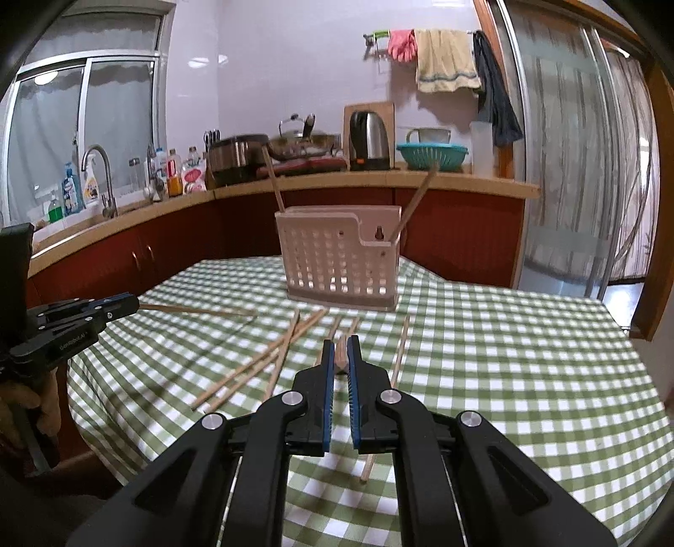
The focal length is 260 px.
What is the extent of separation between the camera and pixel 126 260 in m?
0.62

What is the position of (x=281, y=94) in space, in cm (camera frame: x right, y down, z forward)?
(-33.5, -110.6, 118.1)

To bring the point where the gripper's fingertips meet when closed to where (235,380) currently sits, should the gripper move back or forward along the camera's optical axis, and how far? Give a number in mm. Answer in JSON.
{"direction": "forward", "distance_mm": 138}

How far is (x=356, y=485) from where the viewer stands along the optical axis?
0.16 m

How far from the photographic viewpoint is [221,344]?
0.33 m

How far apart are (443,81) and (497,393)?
1189mm

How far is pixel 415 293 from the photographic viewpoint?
0.43 m

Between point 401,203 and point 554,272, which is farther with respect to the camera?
point 554,272

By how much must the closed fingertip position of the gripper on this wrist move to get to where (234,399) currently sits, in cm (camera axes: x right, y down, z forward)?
(-11.4, 8.8, 11.3)

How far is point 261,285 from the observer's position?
499mm

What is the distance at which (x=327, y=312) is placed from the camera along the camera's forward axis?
395 millimetres

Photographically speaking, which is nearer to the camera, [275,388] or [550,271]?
[275,388]

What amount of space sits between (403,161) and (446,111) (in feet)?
1.12

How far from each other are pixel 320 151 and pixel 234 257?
1.905ft

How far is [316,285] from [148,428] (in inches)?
12.50

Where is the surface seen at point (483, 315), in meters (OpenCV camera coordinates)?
(0.221, 0.048, 0.350)

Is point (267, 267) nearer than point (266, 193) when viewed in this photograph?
Yes

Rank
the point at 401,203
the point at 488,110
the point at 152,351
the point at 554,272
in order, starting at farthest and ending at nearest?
the point at 554,272 > the point at 488,110 > the point at 401,203 > the point at 152,351

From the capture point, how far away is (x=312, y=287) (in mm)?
412

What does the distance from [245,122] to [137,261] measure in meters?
1.19

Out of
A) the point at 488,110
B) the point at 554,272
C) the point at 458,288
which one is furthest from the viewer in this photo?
the point at 554,272

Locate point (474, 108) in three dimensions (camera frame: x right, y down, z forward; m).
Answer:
(0.622, -0.808, 0.863)

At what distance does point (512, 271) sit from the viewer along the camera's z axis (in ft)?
2.05

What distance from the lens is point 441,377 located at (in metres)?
0.26

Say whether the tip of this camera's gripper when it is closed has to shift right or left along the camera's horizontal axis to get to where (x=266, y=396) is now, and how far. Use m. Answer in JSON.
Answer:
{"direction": "left", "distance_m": 0.077}

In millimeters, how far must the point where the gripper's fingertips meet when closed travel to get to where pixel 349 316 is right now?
253

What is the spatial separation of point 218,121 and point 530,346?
201.1cm
